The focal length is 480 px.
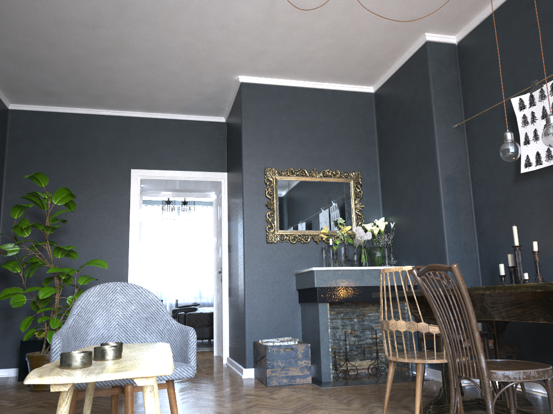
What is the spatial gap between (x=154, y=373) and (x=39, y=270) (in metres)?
4.80

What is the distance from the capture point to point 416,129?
444 cm

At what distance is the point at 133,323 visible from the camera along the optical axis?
2462 millimetres

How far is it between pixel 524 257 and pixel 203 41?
319 cm

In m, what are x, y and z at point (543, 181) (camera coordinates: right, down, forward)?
(1.86, -0.23, 3.35)

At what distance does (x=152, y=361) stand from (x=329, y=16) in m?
3.52

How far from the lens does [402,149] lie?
4685 millimetres

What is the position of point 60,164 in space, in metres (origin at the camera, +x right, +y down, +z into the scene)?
(-2.48, -0.57, 5.50)

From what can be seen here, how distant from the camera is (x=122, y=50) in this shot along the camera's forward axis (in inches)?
173

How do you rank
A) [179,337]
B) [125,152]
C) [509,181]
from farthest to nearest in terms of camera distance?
[125,152]
[509,181]
[179,337]

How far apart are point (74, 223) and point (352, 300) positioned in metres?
3.26

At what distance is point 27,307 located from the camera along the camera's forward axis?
5.15m

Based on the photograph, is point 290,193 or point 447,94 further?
point 290,193

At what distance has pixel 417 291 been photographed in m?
2.57

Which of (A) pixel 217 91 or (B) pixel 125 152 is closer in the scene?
(A) pixel 217 91

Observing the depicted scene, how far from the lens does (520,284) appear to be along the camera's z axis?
72.1 inches

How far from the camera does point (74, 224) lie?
542cm

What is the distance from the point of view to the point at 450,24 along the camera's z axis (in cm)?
413

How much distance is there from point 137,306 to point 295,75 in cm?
328

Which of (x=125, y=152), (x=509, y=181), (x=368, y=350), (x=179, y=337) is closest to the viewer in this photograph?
(x=179, y=337)

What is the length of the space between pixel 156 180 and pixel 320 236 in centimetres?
235

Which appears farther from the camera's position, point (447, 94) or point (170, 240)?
point (170, 240)

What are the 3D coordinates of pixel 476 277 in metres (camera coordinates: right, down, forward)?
(1.66, 0.53, 3.97)
